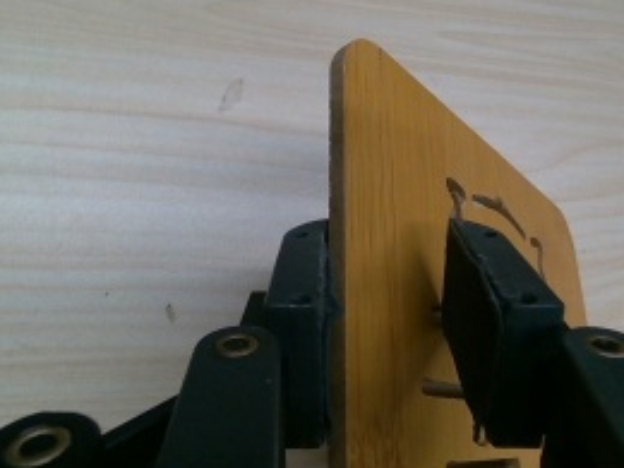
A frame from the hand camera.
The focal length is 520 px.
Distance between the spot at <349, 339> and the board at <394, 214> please About 3.2cm, straight-line.
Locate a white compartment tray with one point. I can't spot any white compartment tray.
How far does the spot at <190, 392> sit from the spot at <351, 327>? About 3.0cm.
